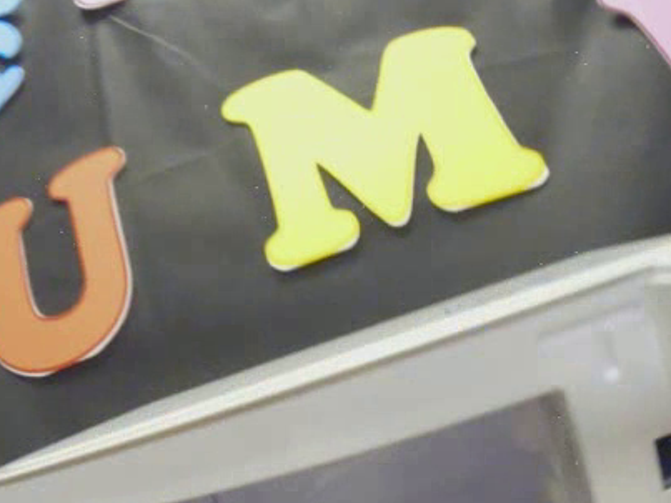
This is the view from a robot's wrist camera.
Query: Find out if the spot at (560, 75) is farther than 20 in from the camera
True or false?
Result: true
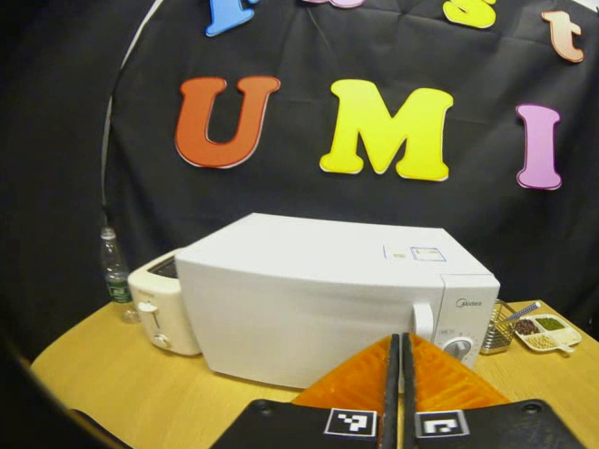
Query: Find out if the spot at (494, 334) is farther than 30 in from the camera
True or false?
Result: false
